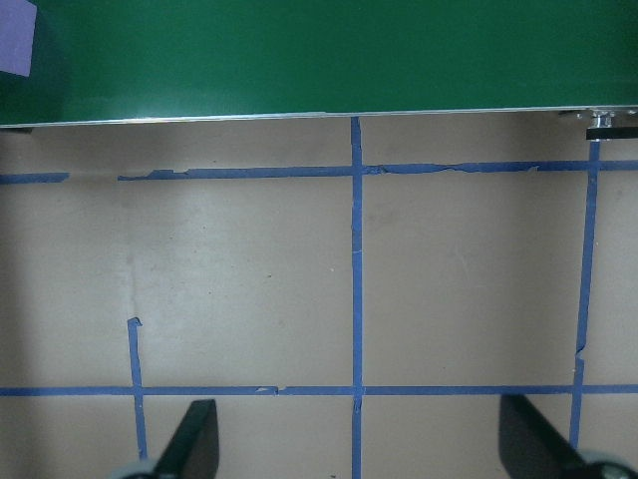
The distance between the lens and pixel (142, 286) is 502 mm.
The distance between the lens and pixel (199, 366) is 514 mm.
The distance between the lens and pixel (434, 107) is 391 mm.
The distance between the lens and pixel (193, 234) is 492 mm.
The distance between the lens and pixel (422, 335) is 500 mm.
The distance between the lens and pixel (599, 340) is 495 mm.
